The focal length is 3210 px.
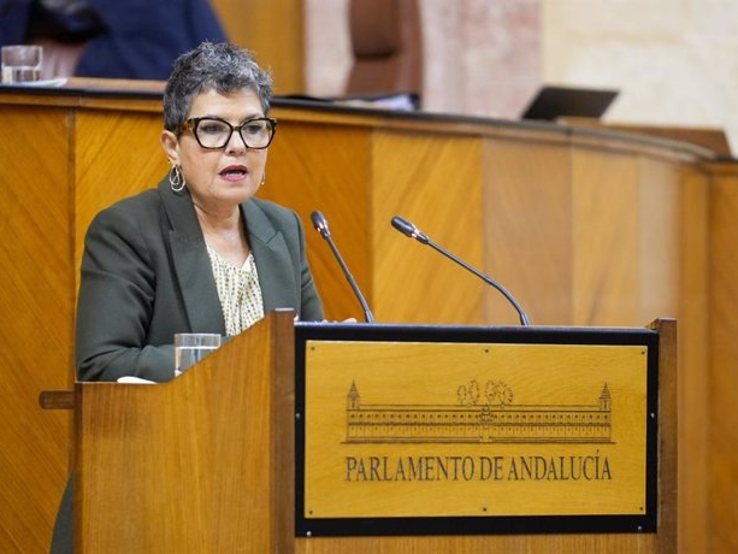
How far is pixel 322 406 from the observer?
15.9 ft

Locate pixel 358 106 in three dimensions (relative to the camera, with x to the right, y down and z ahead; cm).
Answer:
(-3, -45, 850)

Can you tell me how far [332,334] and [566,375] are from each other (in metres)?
0.41

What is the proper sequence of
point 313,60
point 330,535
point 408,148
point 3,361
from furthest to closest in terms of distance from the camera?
point 313,60
point 408,148
point 3,361
point 330,535

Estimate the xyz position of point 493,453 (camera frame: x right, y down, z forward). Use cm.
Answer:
(19, 27, 496)

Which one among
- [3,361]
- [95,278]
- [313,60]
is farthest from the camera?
[313,60]

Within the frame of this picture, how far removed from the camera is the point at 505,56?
15.2 metres

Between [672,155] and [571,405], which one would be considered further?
[672,155]

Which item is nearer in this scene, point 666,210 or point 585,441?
point 585,441

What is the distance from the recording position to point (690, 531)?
10807 mm

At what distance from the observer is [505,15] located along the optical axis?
49.8ft

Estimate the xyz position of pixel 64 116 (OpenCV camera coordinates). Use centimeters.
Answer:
(-72, -38, 755)

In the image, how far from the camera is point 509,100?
15.1 meters

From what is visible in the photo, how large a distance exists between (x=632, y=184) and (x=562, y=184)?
0.64 meters

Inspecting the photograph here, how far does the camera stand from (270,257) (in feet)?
20.7

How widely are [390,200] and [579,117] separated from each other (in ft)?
9.18

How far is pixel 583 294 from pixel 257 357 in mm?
5210

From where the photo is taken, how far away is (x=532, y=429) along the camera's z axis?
4.99 m

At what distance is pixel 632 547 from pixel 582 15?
10.8 m

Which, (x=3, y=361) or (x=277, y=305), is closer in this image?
(x=277, y=305)

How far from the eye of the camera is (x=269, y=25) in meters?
15.0

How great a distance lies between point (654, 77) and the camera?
15894mm

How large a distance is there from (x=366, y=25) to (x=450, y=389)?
7.60 metres
